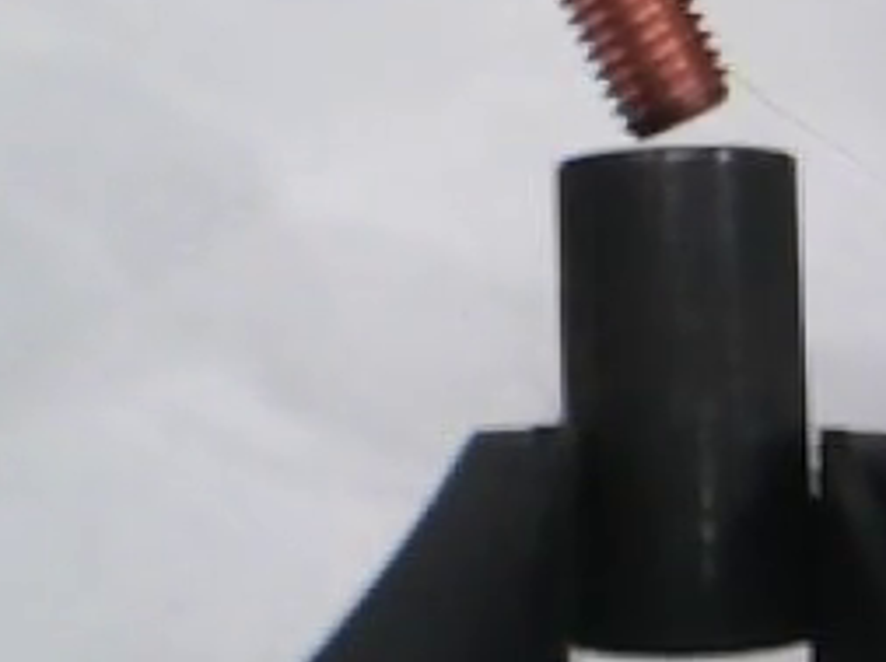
**How long would the black sleeve be if I held it up to a ruler?**
1.3 inches.

**How much is the width of the black sleeve?**
0.7 inches.

